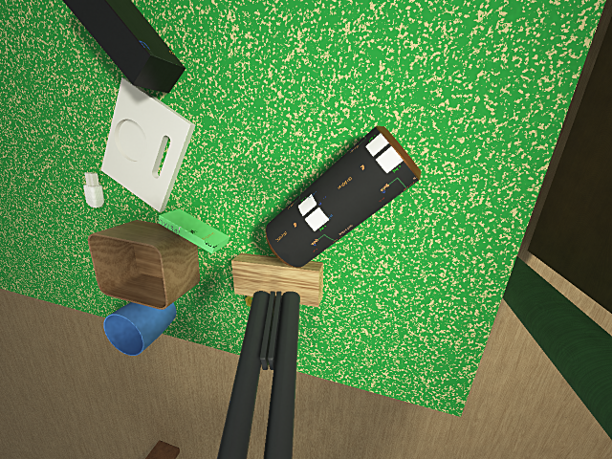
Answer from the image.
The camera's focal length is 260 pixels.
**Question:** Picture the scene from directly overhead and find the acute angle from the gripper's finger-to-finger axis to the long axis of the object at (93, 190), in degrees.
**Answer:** 82

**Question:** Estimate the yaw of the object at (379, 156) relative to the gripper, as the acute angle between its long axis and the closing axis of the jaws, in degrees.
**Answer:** 42

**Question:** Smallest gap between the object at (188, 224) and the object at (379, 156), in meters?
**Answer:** 0.06

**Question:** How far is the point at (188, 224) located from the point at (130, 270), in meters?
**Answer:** 0.13

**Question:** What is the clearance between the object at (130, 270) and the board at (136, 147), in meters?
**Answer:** 0.02

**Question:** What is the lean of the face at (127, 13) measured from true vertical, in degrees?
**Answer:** 0

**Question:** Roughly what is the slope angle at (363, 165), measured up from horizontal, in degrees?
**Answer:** 22

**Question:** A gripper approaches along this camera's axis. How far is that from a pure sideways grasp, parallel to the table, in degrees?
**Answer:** 66

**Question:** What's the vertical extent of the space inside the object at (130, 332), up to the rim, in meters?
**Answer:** 0.05

